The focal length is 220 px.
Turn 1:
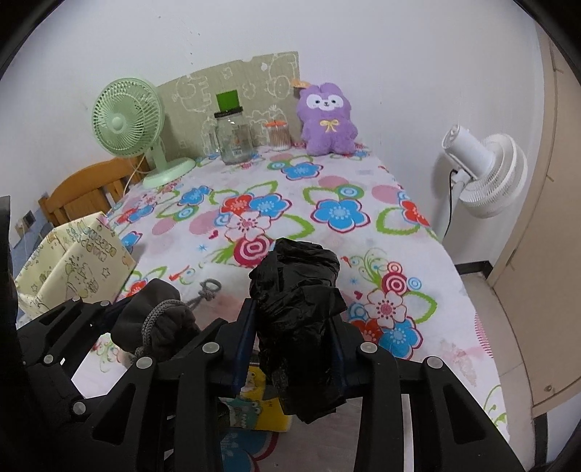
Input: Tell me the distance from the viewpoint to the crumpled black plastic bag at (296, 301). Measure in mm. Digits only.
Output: 97
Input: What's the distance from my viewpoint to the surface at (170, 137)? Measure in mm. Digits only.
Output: 591
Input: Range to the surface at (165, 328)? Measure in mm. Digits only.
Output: 103
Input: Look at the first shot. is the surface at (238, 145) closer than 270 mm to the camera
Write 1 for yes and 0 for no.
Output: 0
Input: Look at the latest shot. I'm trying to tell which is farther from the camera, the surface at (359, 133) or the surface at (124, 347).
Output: surface at (359, 133)
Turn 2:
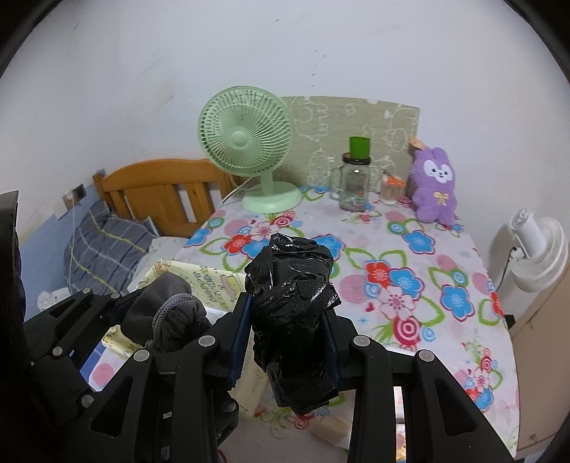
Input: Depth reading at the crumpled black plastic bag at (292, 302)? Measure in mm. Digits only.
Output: 94
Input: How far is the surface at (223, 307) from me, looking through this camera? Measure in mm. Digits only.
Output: 307
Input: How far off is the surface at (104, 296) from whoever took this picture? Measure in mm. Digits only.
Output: 111
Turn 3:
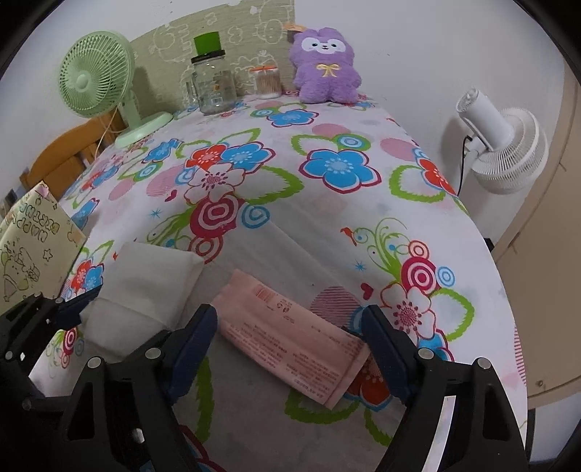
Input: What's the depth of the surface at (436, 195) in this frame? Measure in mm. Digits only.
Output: 178
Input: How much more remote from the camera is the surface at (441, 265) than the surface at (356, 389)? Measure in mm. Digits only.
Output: 37
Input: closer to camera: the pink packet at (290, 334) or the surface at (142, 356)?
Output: surface at (142, 356)
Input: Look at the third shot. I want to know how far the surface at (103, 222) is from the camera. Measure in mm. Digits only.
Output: 203
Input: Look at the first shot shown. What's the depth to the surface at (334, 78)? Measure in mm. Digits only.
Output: 474
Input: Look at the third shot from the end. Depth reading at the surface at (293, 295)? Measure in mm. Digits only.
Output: 98
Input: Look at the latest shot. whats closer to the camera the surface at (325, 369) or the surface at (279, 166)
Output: surface at (325, 369)
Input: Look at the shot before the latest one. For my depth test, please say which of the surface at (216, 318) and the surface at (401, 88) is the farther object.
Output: surface at (401, 88)
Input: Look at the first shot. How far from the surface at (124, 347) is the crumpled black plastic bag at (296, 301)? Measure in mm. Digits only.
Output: 109
